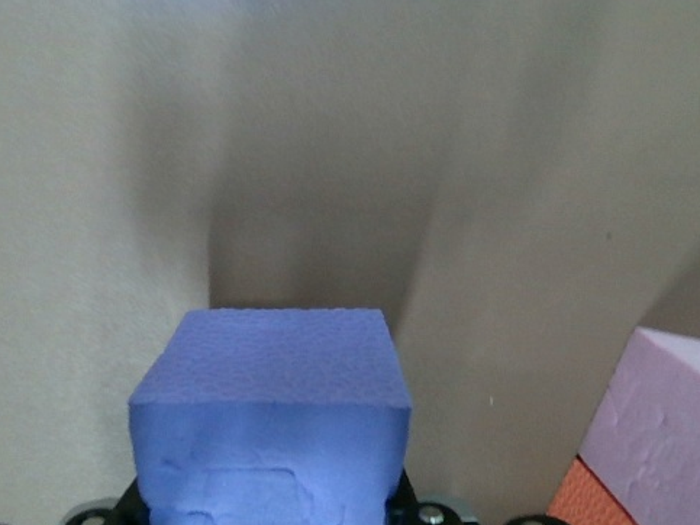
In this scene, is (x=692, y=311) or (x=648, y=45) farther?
(x=692, y=311)

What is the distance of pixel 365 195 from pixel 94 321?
99 millimetres

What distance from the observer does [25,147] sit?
0.523 feet

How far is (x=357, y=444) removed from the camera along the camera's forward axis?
115mm

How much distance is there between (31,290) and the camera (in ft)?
0.569

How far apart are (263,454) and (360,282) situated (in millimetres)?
89

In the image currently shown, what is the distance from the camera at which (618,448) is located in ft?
0.722

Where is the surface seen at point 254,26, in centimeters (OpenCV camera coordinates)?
(-2.8, -6.8, 16.0)

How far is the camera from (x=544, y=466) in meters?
0.236

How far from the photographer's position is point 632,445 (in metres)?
0.214

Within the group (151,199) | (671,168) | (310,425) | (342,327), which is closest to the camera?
(310,425)

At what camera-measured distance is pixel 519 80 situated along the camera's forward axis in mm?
179

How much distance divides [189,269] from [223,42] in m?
0.071

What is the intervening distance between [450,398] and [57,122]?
164mm

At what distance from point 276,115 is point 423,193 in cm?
5.4

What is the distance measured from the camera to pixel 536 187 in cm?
19.3

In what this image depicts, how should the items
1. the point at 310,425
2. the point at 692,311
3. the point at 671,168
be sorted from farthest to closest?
1. the point at 692,311
2. the point at 671,168
3. the point at 310,425

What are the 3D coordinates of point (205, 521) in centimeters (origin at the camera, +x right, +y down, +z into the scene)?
(-3.0, 5.4, 11.6)

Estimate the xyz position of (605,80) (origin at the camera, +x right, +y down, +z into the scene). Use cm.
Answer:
(8.2, -5.9, 18.4)

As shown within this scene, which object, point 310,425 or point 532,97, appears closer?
point 310,425

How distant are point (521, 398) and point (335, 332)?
0.107m

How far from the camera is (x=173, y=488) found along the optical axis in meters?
0.114
